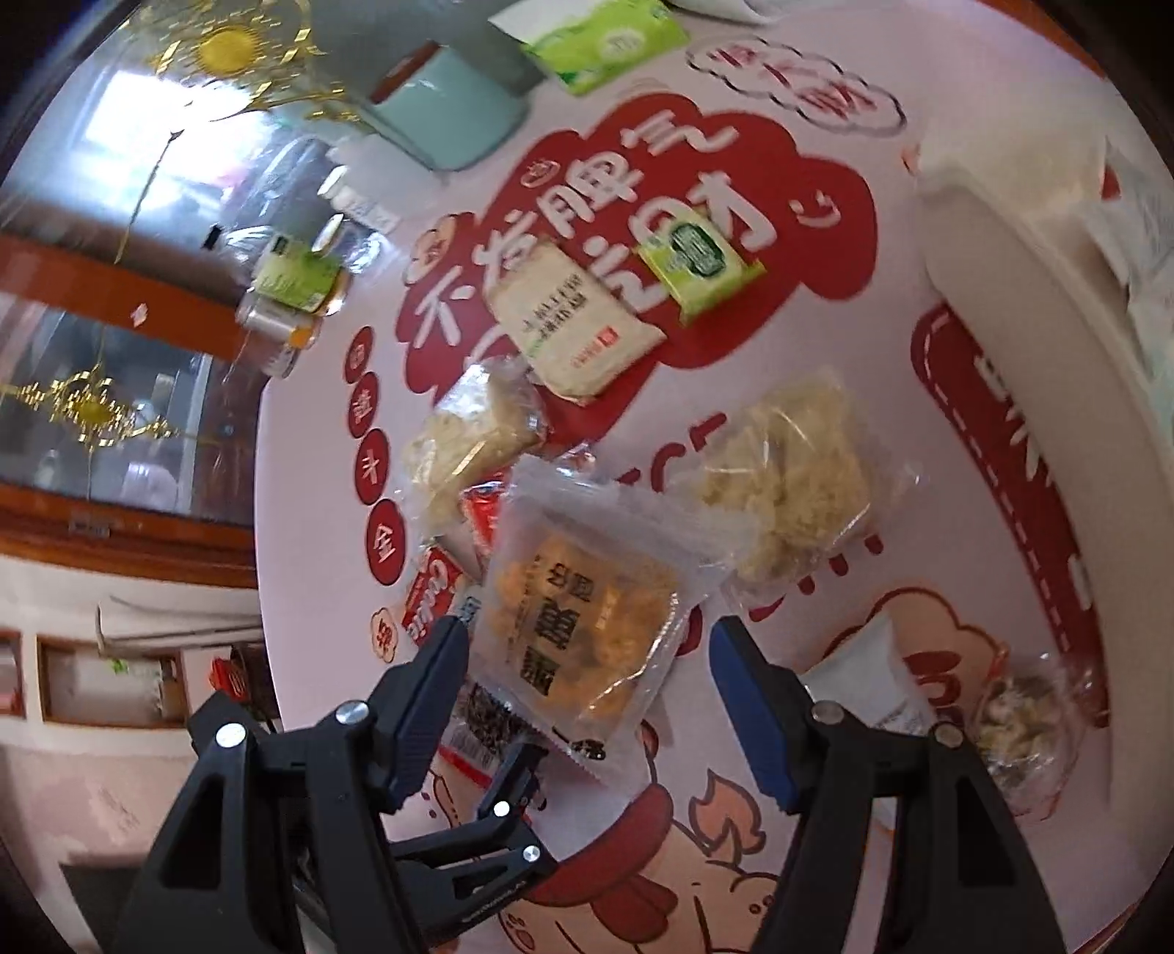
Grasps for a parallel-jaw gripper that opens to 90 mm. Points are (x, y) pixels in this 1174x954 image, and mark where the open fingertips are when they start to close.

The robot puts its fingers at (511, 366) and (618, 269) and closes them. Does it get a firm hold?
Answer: No

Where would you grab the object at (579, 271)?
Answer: [[508, 344], [594, 263]]

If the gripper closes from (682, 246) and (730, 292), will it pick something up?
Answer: No

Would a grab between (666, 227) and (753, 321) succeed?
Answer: Yes

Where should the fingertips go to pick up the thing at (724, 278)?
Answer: [[649, 301], [748, 243]]

